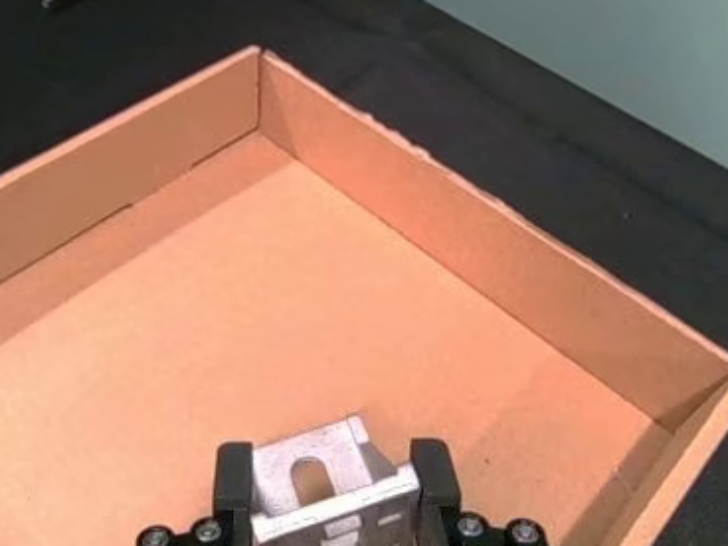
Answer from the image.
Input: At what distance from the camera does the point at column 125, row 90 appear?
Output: Roughly 32.8 cm from the viewpoint.
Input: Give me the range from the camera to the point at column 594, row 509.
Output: Maybe 23.8 cm.
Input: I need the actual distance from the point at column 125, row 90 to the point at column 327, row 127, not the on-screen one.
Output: The distance is about 10.3 cm.
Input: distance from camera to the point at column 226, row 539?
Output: I'd estimate 14.2 cm.
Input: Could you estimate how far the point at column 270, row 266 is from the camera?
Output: About 27.5 cm.
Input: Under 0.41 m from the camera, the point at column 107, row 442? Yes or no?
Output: yes
